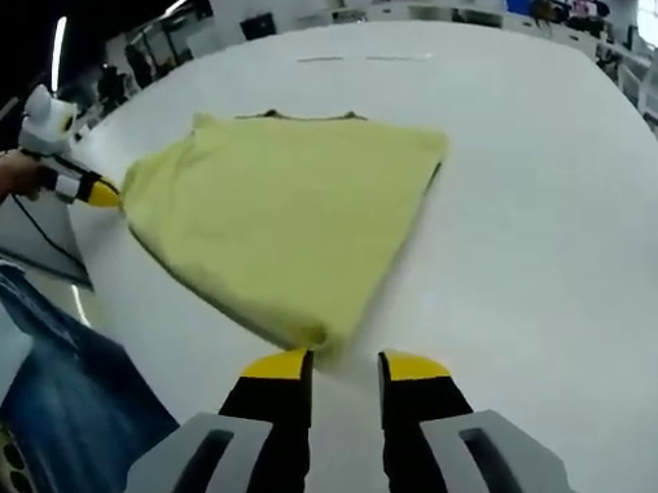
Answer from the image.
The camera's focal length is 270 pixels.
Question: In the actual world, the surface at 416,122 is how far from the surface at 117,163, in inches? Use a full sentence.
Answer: The 3D distance between the surface at 416,122 and the surface at 117,163 comes to 22.2 inches.

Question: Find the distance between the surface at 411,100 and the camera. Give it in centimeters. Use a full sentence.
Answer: The distance from the camera to the surface at 411,100 is 28.5 centimeters.

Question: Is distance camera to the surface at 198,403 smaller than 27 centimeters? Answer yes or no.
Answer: yes

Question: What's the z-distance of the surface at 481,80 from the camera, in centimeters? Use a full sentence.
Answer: From the viewpoint of this photo, the surface at 481,80 is 30.0 centimeters away.

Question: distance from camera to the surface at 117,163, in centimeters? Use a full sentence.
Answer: The distance from the camera to the surface at 117,163 is 42.7 centimeters.

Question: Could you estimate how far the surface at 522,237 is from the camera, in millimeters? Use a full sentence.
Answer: Along the camera's viewing axis, the surface at 522,237 is 144 millimeters out.

